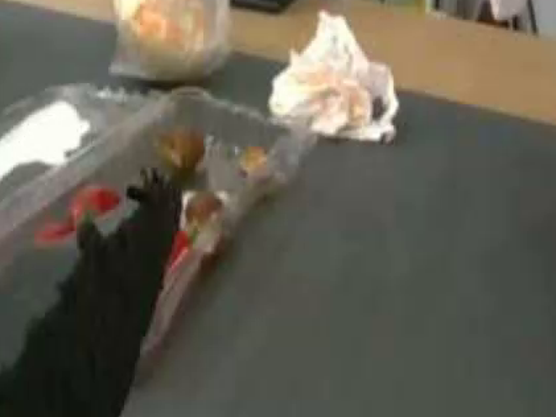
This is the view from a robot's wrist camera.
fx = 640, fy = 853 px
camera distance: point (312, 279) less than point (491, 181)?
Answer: yes
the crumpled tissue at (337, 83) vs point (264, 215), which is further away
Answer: the crumpled tissue at (337, 83)
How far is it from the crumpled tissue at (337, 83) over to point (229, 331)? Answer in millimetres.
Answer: 214 millimetres
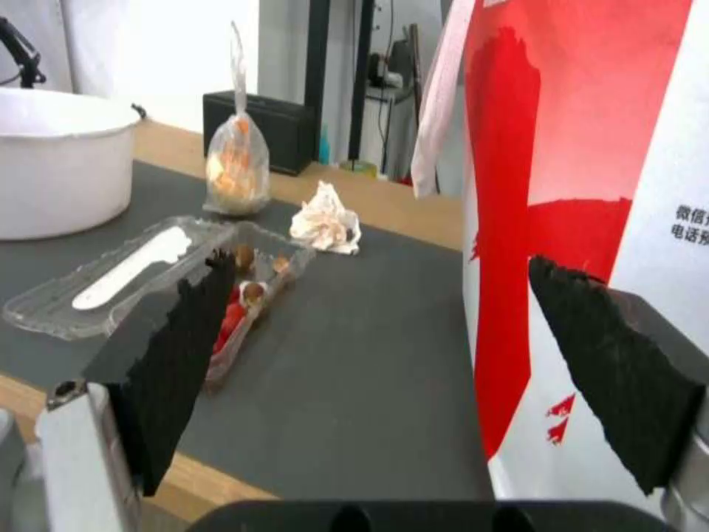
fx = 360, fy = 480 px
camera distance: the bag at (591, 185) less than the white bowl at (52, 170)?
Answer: yes
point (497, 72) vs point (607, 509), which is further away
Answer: point (497, 72)
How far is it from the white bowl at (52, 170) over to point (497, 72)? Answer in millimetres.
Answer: 437 millimetres
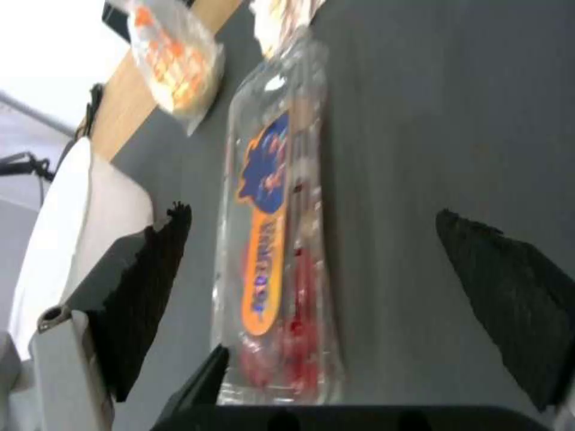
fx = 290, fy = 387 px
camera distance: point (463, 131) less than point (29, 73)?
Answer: yes
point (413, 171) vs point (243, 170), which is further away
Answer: point (243, 170)
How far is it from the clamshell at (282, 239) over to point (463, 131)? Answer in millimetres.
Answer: 124 millimetres
